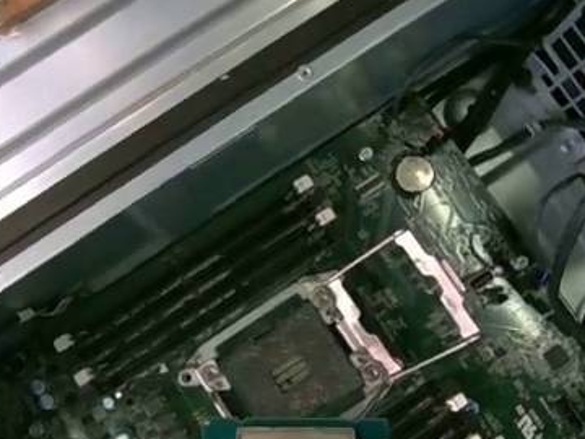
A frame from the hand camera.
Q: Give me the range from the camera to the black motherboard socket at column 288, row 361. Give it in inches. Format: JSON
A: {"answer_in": 13.1}
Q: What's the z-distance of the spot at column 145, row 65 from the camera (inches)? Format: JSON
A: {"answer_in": 15.0}
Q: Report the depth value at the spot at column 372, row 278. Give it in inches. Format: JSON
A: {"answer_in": 13.6}
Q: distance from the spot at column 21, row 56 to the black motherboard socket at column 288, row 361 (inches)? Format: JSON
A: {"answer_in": 9.3}
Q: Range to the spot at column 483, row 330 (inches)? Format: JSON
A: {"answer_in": 13.5}
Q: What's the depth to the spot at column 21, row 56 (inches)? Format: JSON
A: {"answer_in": 14.9}
